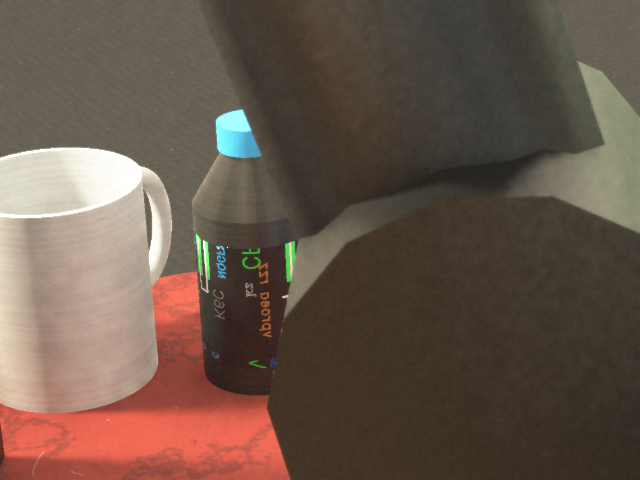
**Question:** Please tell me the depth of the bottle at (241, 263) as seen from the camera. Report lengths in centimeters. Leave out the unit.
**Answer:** 75.2

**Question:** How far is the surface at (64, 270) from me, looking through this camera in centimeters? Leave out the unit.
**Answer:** 74.2

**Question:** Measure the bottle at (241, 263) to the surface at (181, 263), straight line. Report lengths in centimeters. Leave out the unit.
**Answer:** 186.1

